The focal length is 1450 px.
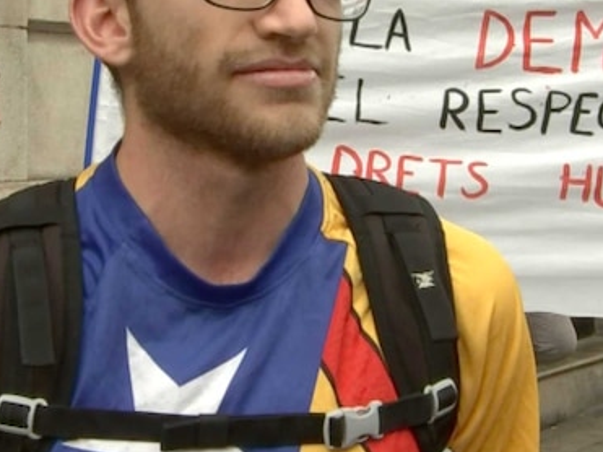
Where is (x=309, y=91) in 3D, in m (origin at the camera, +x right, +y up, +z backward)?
(0.01, 0.15, -1.61)

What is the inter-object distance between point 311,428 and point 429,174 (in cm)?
247

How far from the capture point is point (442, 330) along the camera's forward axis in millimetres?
1671

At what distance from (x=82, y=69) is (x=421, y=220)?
407 cm

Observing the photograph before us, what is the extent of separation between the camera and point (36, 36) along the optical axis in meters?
5.48

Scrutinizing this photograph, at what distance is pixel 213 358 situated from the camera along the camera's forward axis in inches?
63.4

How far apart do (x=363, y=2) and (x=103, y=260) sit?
1.48 ft

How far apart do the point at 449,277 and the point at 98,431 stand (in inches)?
18.0

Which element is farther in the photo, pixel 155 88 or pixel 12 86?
pixel 12 86

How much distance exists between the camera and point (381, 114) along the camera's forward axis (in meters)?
4.03

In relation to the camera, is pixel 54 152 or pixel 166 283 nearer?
pixel 166 283

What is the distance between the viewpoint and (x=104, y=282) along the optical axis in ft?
5.34

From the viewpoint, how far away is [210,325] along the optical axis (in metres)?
1.63

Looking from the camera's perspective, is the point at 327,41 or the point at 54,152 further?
the point at 54,152

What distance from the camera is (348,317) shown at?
1681mm

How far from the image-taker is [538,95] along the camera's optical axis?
403 cm

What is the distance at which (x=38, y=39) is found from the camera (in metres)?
5.48

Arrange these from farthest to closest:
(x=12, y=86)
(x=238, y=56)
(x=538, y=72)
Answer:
1. (x=12, y=86)
2. (x=538, y=72)
3. (x=238, y=56)

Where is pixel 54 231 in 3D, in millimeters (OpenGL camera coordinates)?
(-283, -6, -1656)

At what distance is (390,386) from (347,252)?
0.58 feet

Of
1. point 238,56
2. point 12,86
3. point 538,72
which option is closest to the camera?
point 238,56

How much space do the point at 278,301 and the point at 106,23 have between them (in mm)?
387

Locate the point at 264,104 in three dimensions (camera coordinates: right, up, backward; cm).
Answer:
(-4, 13, -158)
